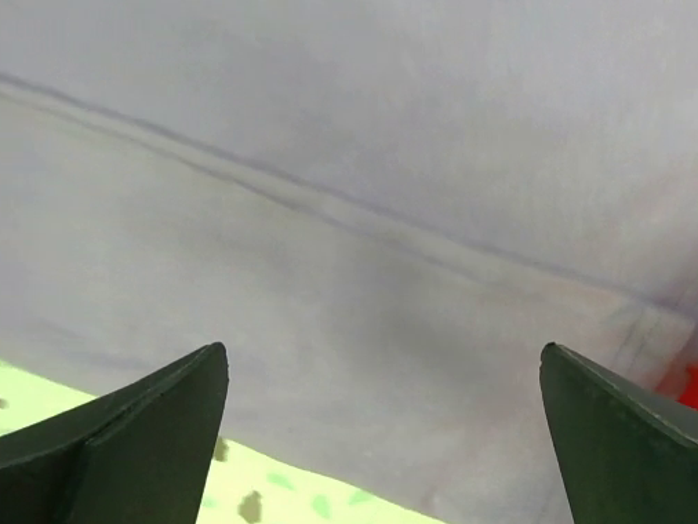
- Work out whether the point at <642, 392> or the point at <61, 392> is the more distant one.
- the point at <61, 392>
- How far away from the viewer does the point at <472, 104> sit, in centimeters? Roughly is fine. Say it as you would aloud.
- twenty centimetres
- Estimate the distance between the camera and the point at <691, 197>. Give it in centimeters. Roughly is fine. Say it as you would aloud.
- twenty centimetres
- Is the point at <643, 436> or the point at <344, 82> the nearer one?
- the point at <643, 436>
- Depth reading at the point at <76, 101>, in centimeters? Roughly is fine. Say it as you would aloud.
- twenty-two centimetres
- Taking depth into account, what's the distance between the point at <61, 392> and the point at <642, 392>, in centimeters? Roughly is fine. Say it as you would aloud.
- twenty-five centimetres
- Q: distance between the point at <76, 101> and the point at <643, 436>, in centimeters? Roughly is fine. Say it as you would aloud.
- twenty-two centimetres
